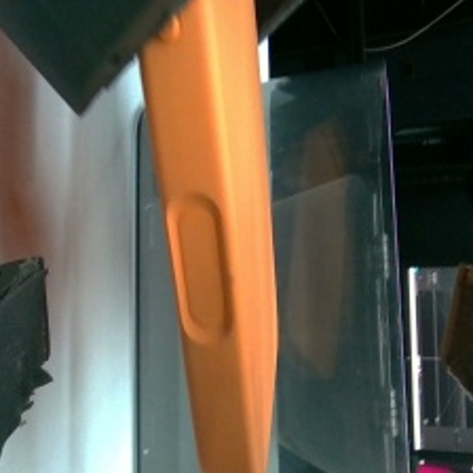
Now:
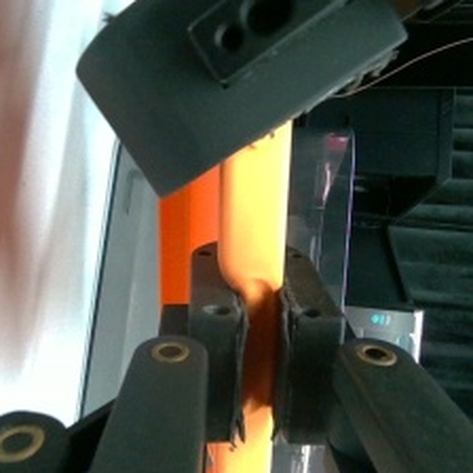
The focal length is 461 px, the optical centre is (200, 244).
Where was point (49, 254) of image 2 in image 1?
[75, 229]
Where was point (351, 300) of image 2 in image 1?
[438, 261]
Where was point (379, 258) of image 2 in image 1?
[468, 211]
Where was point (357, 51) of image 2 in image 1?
moved
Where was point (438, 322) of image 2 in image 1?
out of view
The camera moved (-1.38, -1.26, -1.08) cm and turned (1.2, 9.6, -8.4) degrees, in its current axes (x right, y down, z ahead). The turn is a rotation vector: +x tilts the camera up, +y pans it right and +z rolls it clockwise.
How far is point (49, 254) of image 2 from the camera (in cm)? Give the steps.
Match in image 1: (75, 229)
Lens distortion: small
With the camera's turn undone = (75, 229) rotated by (-1.2, -9.6, 8.4) degrees = (-9, 213)
Disparity in x = -9 − 49 = -58 px
Pixels from centre = -9 − 200 = -209 px
Depth = (focal length × move right − pixels from centre × move ahead) ÷ disparity = (461 × (-1.38) − (-209) × (-1.08)) ÷ (-58) = (-636.18 − 225.72) ÷ (-58) = -861.9 ÷ (-58) = 14.9 cm
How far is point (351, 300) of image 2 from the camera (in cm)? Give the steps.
Match in image 1: (438, 261)
Lens distortion: small
With the camera's turn undone = (438, 261) rotated by (-1.2, -9.6, 8.4) degrees = (342, 296)
Disparity in x = 342 − 351 = -9 px, too small to triangulate
Estimated depth ≈ 141.7 cm
